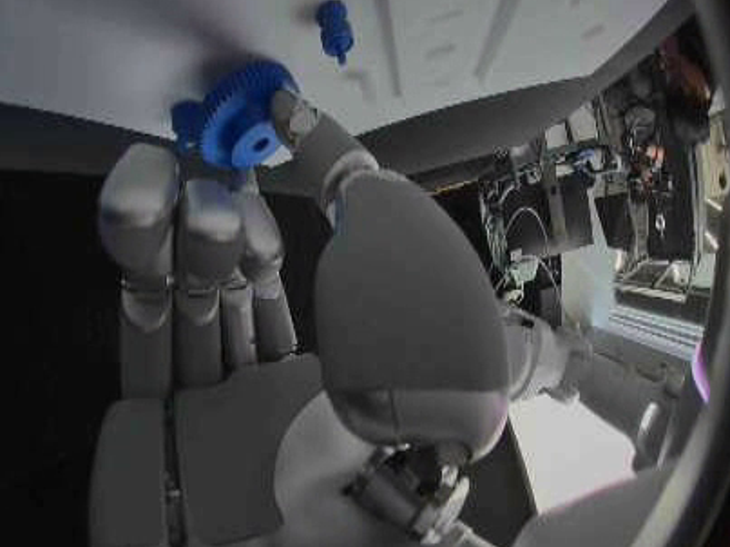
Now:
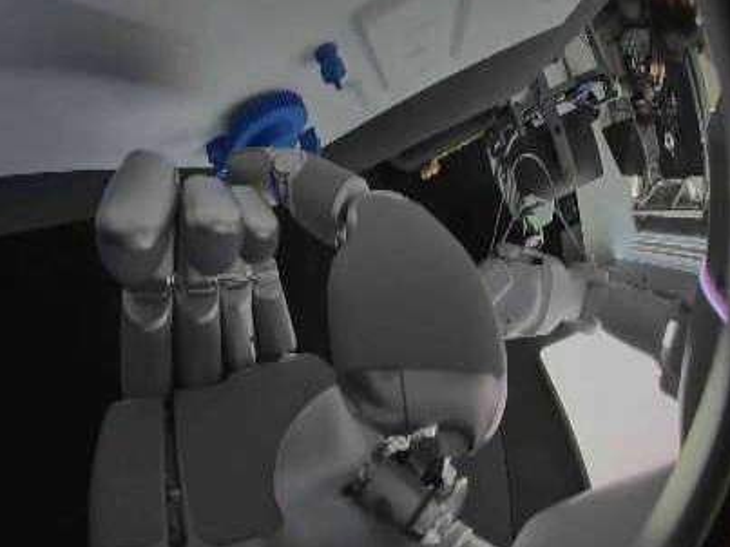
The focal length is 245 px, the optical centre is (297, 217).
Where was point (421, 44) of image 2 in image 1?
[448, 42]
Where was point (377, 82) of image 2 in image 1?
[388, 80]
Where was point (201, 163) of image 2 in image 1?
[169, 132]
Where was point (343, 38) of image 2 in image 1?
[354, 2]
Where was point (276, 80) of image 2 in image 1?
[266, 40]
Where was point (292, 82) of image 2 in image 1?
[285, 49]
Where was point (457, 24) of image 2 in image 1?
[493, 30]
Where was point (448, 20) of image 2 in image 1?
[485, 20]
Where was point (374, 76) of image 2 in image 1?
[385, 70]
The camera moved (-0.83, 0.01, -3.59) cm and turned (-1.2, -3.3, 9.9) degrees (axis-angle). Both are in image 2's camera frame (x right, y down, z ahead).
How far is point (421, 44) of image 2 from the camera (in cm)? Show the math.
Same point in image 1: (448, 42)
Lens distortion: too large to triangulate
Depth ≈ 13.5 cm
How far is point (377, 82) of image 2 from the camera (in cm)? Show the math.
Same point in image 1: (388, 80)
Lens distortion: too large to triangulate
Depth ≈ 18.3 cm
